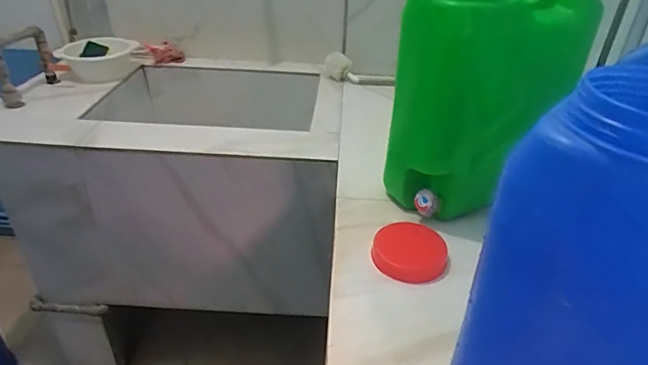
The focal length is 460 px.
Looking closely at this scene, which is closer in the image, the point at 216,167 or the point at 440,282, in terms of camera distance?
the point at 440,282

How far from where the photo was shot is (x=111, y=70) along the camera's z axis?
1.423m

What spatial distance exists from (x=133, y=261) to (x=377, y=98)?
2.595 ft

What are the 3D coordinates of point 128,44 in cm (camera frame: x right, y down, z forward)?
(-63.2, -44.7, 147.9)

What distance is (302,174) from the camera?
3.424 feet

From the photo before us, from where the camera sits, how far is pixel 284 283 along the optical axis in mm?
1262

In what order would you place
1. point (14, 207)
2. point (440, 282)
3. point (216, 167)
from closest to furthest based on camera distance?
point (440, 282)
point (216, 167)
point (14, 207)

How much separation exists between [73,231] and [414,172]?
2.935ft

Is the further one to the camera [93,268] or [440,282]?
[93,268]

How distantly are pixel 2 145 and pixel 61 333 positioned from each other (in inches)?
25.88

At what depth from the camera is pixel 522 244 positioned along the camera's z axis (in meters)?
0.343

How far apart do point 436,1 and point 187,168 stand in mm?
646

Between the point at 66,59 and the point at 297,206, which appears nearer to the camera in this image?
the point at 297,206

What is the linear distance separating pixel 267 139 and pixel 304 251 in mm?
319

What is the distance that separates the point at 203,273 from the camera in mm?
1237

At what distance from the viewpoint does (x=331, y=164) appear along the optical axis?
3.399 feet

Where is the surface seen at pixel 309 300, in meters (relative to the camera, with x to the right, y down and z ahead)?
(-0.040, 0.333, 1.291)

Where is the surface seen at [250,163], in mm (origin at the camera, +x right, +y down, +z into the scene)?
(-166, -43, 1026)

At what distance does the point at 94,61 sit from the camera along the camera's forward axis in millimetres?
1350

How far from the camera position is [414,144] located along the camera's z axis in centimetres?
80.6

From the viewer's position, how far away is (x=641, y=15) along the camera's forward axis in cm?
95.5

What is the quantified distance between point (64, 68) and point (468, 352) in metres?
1.364

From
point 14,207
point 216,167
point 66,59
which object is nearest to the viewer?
point 216,167
